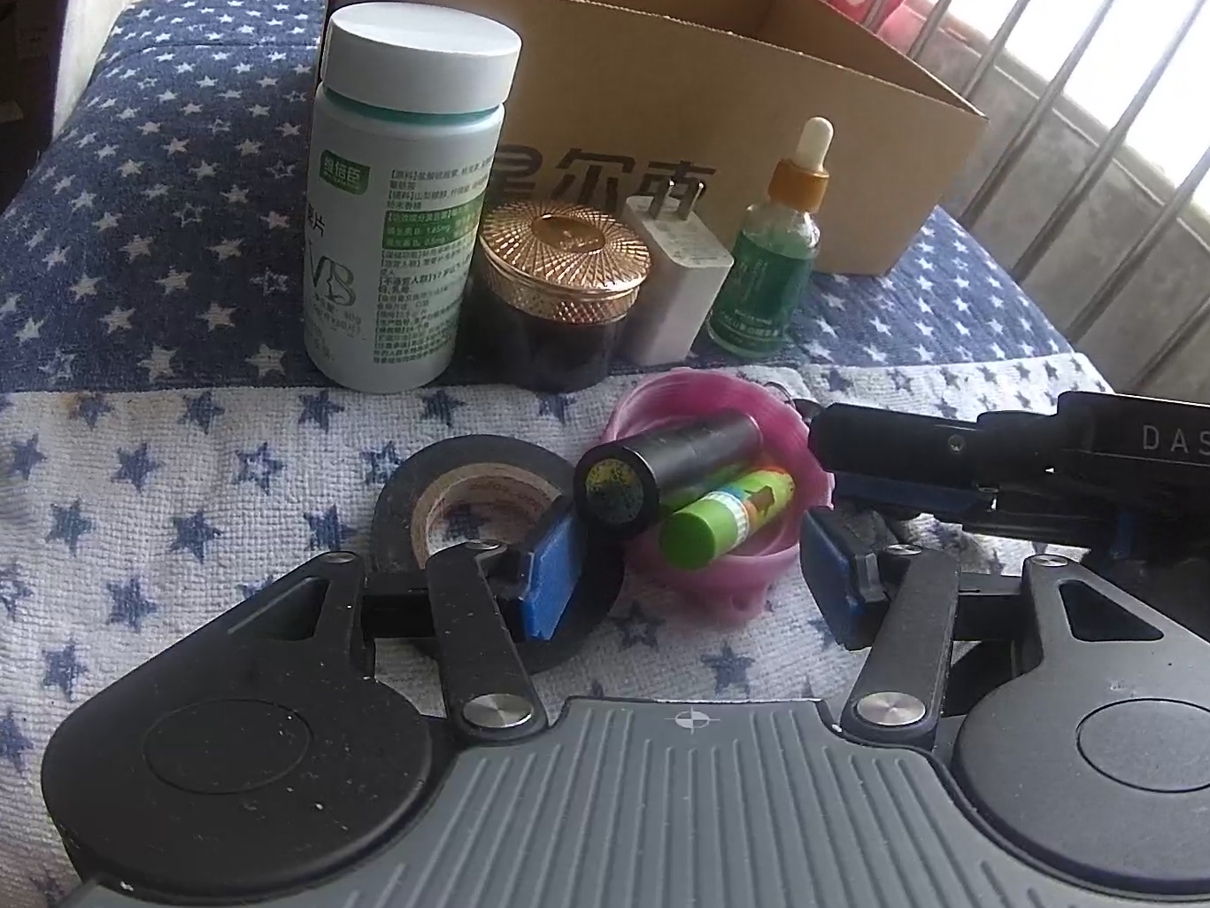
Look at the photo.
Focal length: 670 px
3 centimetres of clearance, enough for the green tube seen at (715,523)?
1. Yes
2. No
1
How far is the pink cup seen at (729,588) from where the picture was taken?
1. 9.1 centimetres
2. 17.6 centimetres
2
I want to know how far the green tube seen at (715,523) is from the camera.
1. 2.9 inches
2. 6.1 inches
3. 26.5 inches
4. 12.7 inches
2
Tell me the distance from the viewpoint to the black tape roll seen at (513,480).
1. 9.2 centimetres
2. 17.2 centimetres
2
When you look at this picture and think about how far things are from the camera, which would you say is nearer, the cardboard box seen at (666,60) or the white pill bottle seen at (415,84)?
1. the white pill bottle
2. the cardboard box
1
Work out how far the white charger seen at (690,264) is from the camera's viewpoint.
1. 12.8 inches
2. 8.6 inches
2
